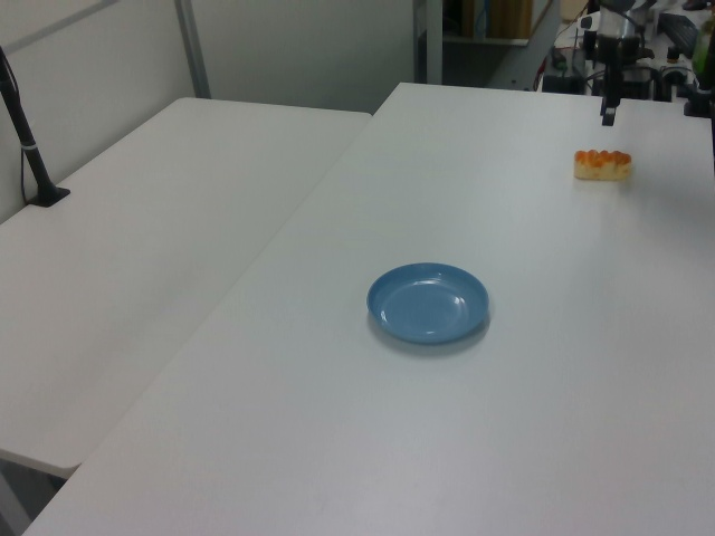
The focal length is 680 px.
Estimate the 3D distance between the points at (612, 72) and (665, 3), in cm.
15.7
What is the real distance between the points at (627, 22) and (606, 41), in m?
0.051
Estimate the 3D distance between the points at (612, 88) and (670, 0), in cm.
17.7
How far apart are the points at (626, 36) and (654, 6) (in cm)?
10.5
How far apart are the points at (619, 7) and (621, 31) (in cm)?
12.1
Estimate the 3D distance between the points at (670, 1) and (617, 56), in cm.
13.9
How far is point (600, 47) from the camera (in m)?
1.312
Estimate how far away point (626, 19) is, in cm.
125.6
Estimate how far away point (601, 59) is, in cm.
131.3
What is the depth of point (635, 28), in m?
1.263
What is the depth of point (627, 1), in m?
1.137
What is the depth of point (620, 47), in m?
1.284
